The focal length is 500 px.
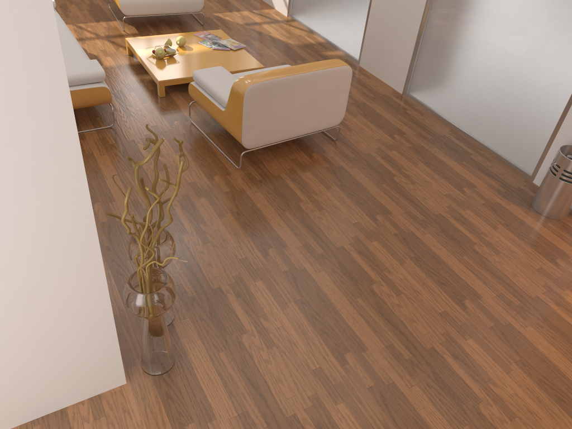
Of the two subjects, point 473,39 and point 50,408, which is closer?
point 50,408

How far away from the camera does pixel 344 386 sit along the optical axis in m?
2.25

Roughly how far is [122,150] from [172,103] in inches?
32.2

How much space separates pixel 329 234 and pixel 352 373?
97cm

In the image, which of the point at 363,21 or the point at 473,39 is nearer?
the point at 473,39

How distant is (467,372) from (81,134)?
9.93 ft

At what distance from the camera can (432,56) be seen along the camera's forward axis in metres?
4.33

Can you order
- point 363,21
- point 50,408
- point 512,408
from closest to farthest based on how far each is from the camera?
point 50,408 < point 512,408 < point 363,21

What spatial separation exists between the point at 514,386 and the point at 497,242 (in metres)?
1.08

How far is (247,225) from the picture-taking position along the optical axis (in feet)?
10.0

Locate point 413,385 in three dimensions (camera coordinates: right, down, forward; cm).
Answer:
(59, 79, 229)

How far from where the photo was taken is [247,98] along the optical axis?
3.14m

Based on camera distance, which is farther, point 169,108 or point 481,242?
point 169,108

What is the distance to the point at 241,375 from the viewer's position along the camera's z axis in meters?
2.24

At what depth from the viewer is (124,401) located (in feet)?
6.87

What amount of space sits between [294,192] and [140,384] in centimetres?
164

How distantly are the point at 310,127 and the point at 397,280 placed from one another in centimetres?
138

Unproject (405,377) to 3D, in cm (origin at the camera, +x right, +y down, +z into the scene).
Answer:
(56, 76, 232)

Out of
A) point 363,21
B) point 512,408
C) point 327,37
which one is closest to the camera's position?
point 512,408

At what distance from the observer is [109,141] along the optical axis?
3628mm

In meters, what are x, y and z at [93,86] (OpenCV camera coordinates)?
(-1.37, -0.91, 3.53)

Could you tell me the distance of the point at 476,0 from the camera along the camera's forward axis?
12.5ft

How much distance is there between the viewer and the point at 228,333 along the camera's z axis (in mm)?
2418
